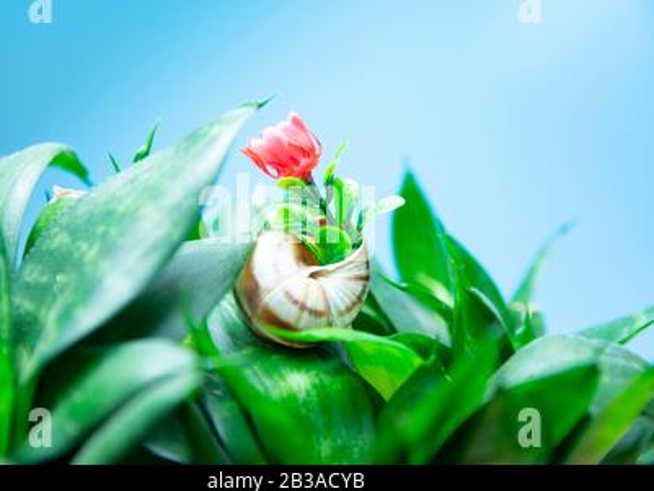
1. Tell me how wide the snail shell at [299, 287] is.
That'd be about 3.5 cm.
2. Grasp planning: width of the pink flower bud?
Something like 1.8 cm.
